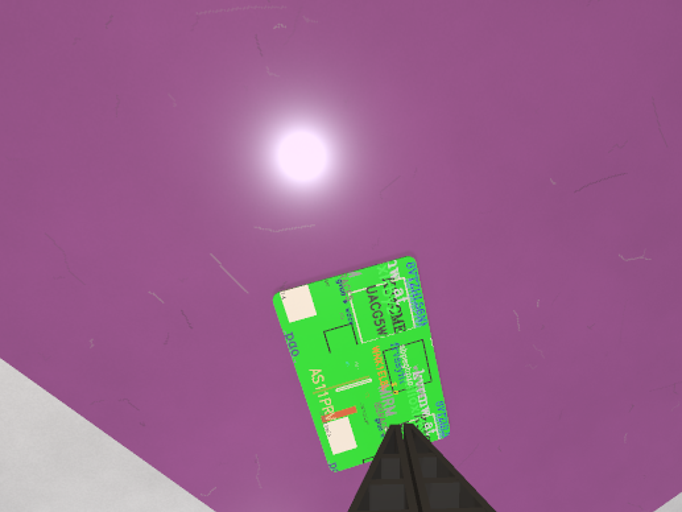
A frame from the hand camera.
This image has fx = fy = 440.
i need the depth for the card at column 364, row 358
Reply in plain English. 17.2 centimeters.
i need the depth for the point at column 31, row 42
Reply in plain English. 13.0 centimeters.
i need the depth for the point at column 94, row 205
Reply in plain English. 14.4 centimeters.
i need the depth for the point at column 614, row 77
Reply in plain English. 15.0 centimeters.
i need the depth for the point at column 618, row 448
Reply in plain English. 20.4 centimeters.
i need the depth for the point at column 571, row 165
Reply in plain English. 15.8 centimeters.
